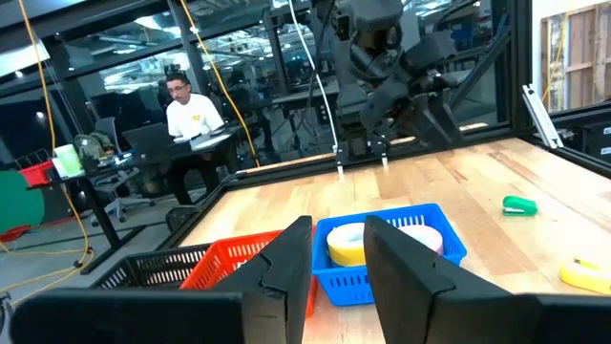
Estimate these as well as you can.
jaw tip to the blue basket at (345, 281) distance:
22.3 centimetres
